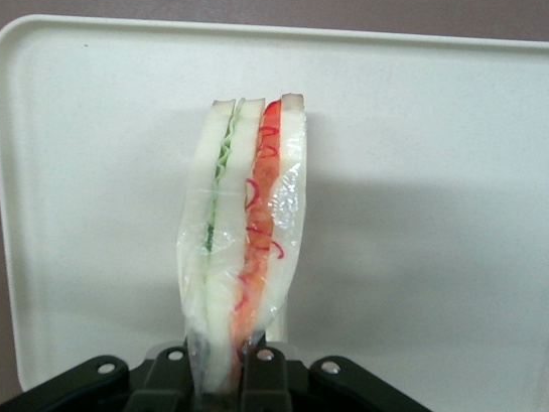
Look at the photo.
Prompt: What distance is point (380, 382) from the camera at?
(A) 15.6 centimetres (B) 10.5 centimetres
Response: B

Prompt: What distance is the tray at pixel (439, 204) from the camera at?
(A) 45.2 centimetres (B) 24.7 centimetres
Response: B

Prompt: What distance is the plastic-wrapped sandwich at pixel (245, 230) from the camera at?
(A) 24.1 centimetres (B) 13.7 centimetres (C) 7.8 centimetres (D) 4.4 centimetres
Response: B

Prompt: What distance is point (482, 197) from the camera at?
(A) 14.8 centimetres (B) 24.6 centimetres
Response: B

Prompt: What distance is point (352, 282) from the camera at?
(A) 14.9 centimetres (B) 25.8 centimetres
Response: B

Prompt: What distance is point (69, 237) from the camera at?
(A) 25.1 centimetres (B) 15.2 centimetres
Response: A

